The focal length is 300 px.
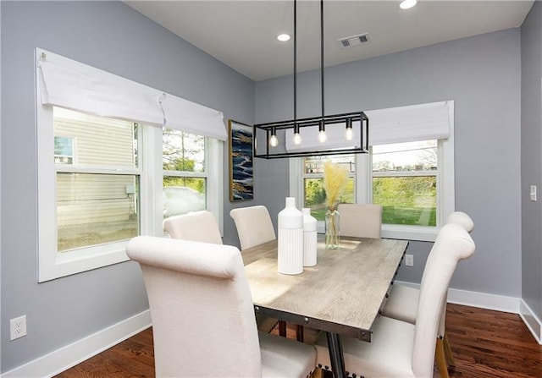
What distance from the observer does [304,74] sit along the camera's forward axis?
12.7 ft

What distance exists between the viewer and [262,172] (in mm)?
4188

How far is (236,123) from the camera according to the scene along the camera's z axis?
3.80 m

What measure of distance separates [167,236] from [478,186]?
3080mm

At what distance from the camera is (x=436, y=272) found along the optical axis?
1.16m

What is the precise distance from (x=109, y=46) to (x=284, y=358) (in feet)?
8.04

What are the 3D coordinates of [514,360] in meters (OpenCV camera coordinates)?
(1.66, 1.17, 2.06)

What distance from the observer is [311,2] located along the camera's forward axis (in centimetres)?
241

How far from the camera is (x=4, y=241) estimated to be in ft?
5.70

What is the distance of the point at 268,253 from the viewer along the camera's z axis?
2111 mm

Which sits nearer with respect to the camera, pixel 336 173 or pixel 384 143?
pixel 336 173

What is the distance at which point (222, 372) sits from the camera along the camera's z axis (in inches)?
41.3

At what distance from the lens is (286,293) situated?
1.33 metres

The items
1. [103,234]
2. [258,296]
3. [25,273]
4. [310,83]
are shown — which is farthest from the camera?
[310,83]

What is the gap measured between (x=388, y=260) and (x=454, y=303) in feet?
5.82

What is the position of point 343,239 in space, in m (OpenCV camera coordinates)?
(0.62, 0.44, 2.60)

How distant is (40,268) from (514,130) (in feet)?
13.2

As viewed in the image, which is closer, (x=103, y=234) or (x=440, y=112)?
(x=103, y=234)

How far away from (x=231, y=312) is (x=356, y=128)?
9.32 ft

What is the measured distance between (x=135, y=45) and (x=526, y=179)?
11.7ft

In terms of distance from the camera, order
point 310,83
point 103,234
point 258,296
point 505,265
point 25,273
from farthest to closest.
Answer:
point 310,83
point 505,265
point 103,234
point 25,273
point 258,296

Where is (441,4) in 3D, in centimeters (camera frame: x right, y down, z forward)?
(139, -150, 246)
